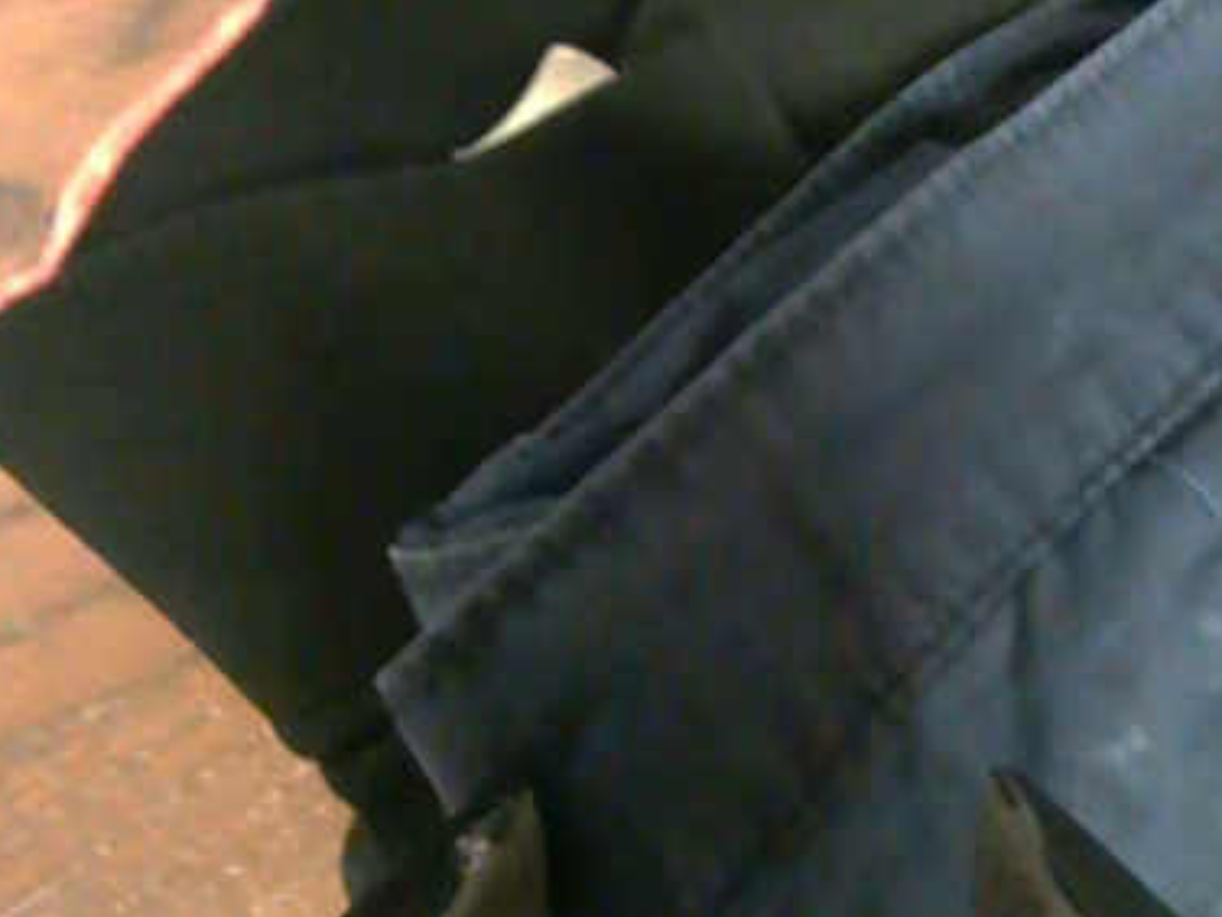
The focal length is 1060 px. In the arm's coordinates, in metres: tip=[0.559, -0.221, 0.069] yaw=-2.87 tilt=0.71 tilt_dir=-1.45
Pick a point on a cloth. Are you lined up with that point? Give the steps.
Cloth: pixel (1217, 482)
Where the gripper would land, going straight down: (727, 842)
Offset right in the picture ≈ 0.063 m
Offset up in the picture ≈ 0.045 m
Picture right, in the arm's axes = (cos(yaw), sin(yaw)) = (cos(-2.87), sin(-2.87)) = (-0.963, -0.268)
Picture up, in the arm's axes = (-sin(yaw), cos(yaw)) = (0.268, -0.963)
Move = offset right × picture right + offset up × picture up = 0.063 × (-0.963, -0.268) + 0.045 × (0.268, -0.963) = (-0.049, -0.060) m
New position = tip + move = (0.559, -0.221) + (-0.049, -0.060) = (0.510, -0.281) m
Length of the move = √((-0.049)² + (-0.060)²) = 0.077 m
Lined up (within 0.02 m)? 0.077 ≥ 0.02, so no
